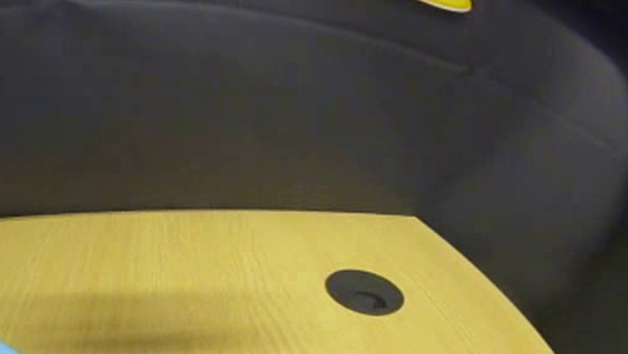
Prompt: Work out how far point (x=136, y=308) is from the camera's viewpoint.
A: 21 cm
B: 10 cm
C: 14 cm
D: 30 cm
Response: A

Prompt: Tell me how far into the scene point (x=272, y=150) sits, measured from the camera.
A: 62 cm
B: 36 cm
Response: B

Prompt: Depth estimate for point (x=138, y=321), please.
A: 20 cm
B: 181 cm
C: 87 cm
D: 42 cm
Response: A

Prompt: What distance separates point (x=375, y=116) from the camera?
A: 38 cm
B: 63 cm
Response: A

